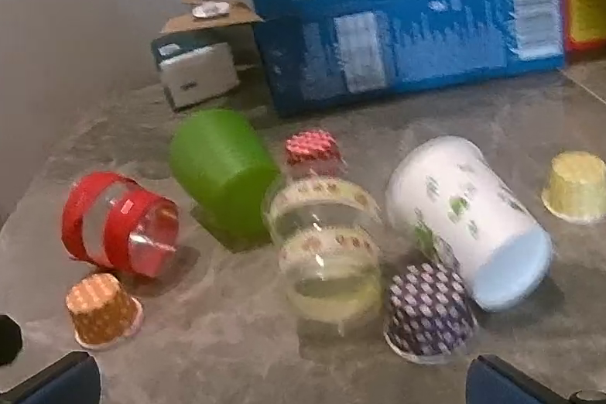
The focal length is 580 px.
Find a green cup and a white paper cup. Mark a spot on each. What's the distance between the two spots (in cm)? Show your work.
Green cup: pixel (220, 161), depth ≈ 38.5 cm
White paper cup: pixel (443, 196), depth ≈ 29.0 cm
Difference in the image plane ≈ 12.8 cm
Depth difference = 38.5 - 29.0 = 9.5 cm
Total distance = √(difference in the image plane² + depth difference²) = √(12.8² + 9.5²) = 15.9 cm
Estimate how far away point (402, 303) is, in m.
0.273
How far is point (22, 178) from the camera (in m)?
0.845
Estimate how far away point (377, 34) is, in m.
0.511
